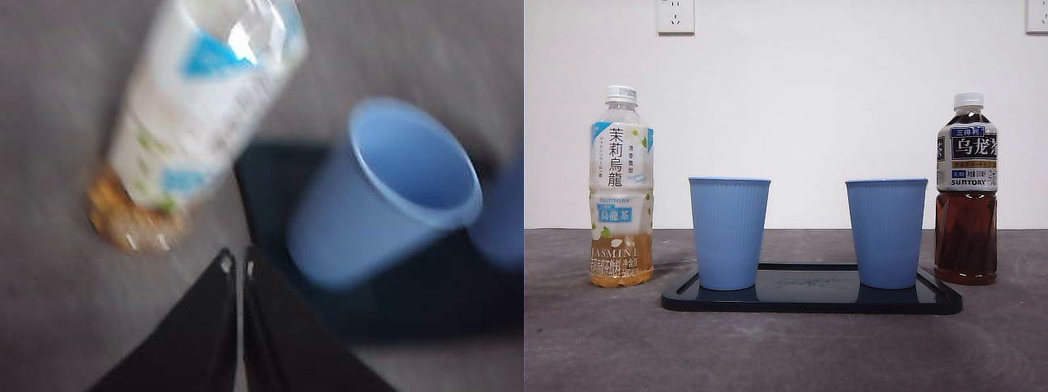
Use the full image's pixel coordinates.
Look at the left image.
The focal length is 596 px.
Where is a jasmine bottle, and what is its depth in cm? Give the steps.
Position in the image: (211, 77)
Edge pixels: (142, 53), (267, 109)
Size in pixels = sqrt((267 - 142)^2 + (109 - 53)^2) = 137 px
Real size ≈ 6.3 cm
Distance from the camera = focal length * real size / size in pixels = 596 * 6.3 / 137 = 27.4 cm
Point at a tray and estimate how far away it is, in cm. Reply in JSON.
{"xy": [441, 287], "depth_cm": 42.3}
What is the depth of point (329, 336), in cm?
8.7
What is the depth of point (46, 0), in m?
0.46
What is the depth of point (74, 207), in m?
0.36
